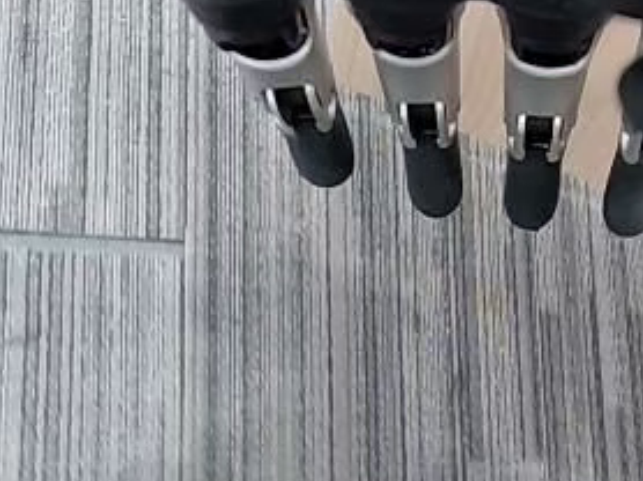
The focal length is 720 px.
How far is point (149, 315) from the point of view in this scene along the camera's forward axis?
1.975 feet

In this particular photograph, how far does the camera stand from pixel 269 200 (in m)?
0.64

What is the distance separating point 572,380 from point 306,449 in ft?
0.79

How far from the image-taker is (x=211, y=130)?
0.66 m

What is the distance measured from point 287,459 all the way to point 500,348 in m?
0.20

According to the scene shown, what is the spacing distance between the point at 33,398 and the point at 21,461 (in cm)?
4.6

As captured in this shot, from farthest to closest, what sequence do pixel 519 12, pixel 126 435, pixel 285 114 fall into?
pixel 126 435 > pixel 285 114 > pixel 519 12

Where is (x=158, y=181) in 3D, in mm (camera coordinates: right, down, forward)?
(-124, -42, 639)

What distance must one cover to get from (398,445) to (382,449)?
0.046 ft

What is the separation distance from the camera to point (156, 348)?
59.3 centimetres

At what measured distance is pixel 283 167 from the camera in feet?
2.14

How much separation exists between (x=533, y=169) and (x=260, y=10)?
0.09 m

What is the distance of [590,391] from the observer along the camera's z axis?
604 mm

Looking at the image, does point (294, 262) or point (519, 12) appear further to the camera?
point (294, 262)

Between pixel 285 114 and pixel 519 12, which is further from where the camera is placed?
pixel 285 114

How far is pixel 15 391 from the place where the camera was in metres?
0.57

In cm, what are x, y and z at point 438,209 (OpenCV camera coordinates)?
(3.0, -0.8, 19.0)

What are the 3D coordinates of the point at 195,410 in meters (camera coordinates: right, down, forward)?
(-0.097, 0.132, 0.579)

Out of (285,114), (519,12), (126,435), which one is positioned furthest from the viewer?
(126,435)

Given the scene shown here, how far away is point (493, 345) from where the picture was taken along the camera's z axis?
2.008 feet

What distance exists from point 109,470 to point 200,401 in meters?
0.08

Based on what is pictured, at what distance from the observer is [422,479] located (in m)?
0.57
